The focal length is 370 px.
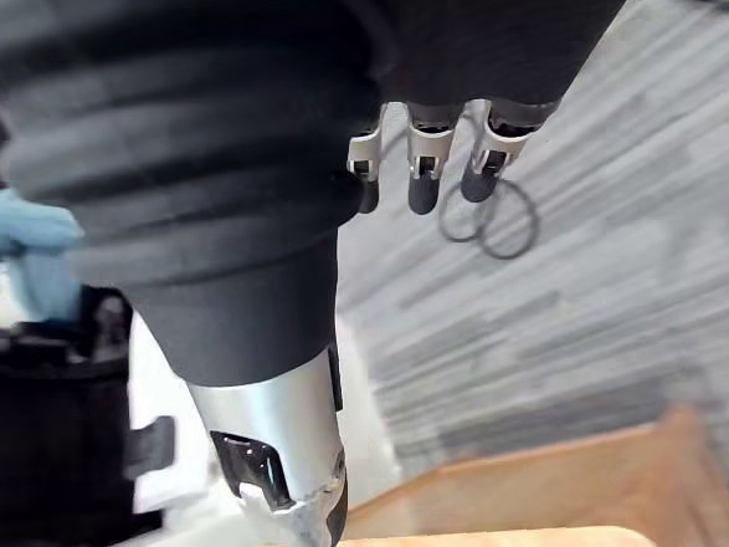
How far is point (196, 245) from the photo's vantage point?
53mm

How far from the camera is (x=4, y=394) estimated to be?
87.3 centimetres

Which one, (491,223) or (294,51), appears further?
(491,223)

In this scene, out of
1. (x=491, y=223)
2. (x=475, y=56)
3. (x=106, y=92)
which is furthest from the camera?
(x=491, y=223)

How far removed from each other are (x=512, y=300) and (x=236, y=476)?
64.5 centimetres

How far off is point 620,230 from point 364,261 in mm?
512

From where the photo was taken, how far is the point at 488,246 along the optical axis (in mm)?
693

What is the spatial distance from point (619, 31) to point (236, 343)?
2.457ft

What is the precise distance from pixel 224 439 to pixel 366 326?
821 mm

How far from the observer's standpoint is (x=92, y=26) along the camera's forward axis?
3.9 centimetres

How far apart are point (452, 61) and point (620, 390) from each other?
615 millimetres

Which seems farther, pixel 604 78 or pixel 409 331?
pixel 409 331

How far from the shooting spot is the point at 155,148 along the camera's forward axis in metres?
0.047

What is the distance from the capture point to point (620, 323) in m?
0.543

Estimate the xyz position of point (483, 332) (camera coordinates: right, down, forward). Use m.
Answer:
(0.218, 0.108, 0.688)

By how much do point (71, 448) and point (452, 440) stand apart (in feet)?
3.021

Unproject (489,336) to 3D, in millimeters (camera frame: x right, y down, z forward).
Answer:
(227, 114, 680)

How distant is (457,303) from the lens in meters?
0.728

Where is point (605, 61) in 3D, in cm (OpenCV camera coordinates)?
(36.3, -31.8, 58.9)

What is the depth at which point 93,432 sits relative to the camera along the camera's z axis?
3.118 feet

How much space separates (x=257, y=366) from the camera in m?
0.065

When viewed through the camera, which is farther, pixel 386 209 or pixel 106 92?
pixel 386 209

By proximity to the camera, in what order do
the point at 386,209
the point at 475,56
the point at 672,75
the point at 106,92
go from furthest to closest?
the point at 386,209, the point at 672,75, the point at 475,56, the point at 106,92
